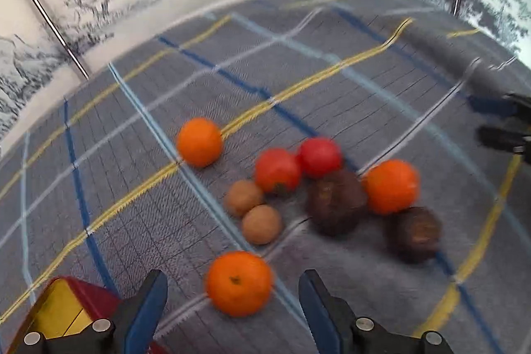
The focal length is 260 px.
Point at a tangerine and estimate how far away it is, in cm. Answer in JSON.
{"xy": [238, 279], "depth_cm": 13.2}
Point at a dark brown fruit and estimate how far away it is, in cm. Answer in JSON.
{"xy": [337, 197], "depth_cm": 14.3}
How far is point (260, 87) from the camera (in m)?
0.240
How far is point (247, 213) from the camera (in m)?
0.159
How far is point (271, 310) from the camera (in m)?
0.147
